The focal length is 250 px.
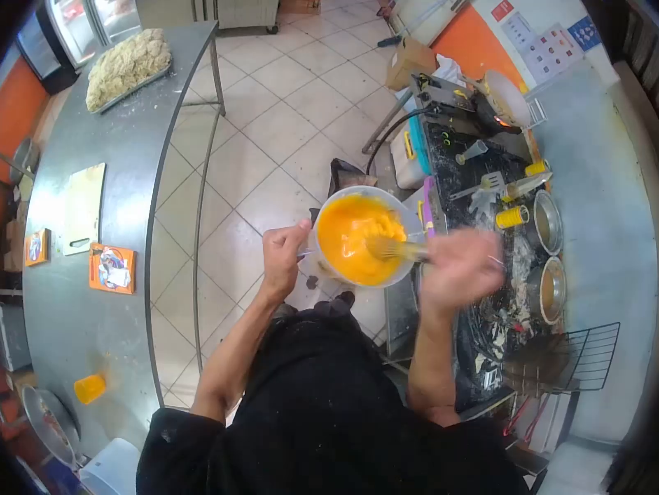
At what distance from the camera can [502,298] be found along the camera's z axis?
82.8 centimetres

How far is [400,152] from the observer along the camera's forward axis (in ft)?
4.488

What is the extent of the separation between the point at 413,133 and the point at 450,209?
1.884 ft

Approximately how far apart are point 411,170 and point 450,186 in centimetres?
50.1

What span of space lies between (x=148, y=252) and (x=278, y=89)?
4.762 feet

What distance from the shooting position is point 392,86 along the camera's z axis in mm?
1810

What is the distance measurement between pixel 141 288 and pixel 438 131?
116.2 cm

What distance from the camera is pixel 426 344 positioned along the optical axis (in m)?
0.300

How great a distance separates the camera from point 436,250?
273 millimetres

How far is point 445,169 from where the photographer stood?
2.758ft

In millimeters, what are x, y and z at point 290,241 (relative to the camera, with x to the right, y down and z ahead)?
(-51, -8, 331)

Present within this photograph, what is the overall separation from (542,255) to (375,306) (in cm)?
100.4

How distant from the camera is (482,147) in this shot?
744 mm

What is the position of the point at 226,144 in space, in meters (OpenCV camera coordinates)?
(-0.656, -0.644, 1.415)

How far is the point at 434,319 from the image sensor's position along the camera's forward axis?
0.889 ft

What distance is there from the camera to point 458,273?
0.765 ft

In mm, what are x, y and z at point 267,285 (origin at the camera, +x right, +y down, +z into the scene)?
(-88, 53, 350)

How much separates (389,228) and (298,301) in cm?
119.5
